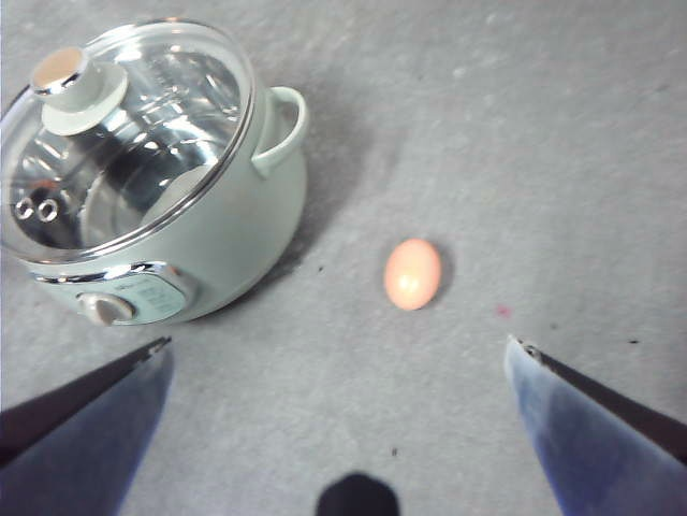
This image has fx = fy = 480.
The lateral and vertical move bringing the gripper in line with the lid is 209 mm left and 23 mm up.
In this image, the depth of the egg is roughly 372 mm.
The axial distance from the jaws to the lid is 353 mm.
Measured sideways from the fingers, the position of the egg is 48 mm right.
